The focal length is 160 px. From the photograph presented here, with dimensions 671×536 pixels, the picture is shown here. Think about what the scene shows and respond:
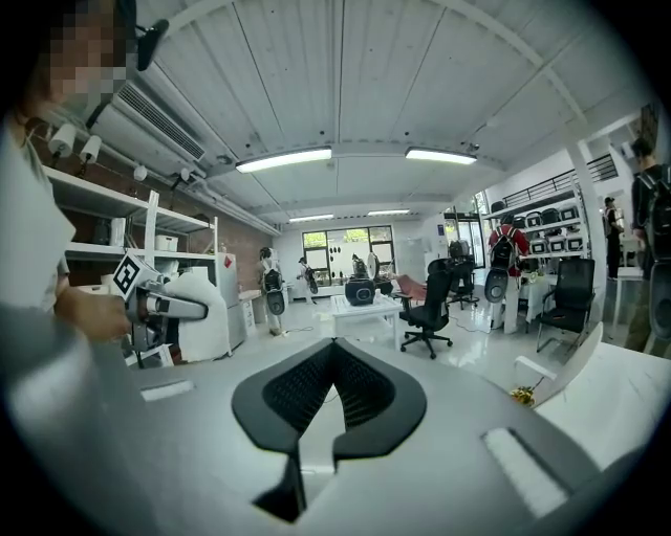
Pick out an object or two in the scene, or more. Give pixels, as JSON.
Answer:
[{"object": "cloth", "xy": [207, 339]}]

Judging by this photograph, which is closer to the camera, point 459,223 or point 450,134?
point 450,134

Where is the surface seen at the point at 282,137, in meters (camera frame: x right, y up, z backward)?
(-0.699, 1.614, -1.710)

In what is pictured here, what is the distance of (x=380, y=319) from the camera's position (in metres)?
1.55

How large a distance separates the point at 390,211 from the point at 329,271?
95.75 inches

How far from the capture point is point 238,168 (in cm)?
162.1

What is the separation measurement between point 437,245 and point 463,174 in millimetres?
2705

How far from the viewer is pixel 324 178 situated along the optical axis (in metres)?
2.88

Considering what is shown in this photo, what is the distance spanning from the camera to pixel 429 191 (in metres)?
3.63

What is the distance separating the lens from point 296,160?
1.73 meters

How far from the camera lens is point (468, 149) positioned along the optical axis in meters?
1.80

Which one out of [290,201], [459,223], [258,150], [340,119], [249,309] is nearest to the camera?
[340,119]

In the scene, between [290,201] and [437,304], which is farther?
[290,201]

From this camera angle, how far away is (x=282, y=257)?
466.0 centimetres

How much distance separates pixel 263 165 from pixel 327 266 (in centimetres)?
330.8

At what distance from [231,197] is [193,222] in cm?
186.3

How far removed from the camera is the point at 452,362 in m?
1.33

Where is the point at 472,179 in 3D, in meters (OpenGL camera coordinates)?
(3.244, 1.943, -2.839)
